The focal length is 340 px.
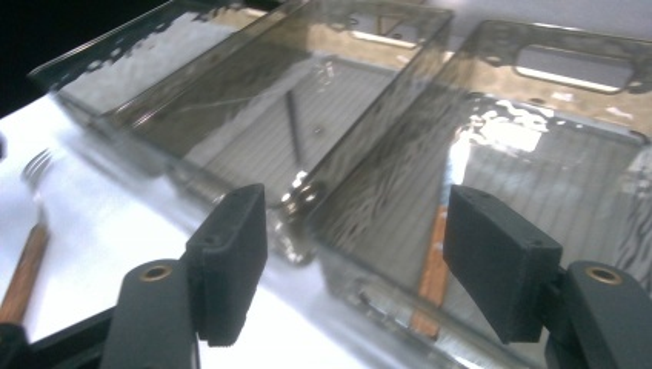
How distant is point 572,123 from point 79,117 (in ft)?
1.569

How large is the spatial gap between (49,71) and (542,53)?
1.525 ft

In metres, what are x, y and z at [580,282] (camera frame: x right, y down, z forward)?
(0.047, 0.018, 0.062)

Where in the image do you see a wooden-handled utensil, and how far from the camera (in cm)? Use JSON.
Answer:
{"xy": [434, 269], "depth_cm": 21.4}

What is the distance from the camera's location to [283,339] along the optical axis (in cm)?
21.2

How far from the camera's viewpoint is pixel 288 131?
33.9 centimetres

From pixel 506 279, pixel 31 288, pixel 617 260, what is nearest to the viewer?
pixel 506 279

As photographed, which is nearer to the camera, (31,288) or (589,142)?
(31,288)

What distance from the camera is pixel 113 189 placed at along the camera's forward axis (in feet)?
1.046

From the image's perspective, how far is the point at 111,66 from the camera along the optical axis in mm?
386

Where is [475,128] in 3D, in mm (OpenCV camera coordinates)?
(140, -52, 311)

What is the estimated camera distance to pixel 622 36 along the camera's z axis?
251 millimetres

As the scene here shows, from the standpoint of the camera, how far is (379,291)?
0.543 ft

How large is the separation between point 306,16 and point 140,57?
8.36 inches

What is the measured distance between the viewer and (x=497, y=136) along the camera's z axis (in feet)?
0.988

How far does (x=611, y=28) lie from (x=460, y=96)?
11.7cm

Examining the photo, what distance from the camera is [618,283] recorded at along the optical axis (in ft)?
0.201

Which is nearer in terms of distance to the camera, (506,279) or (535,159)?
(506,279)
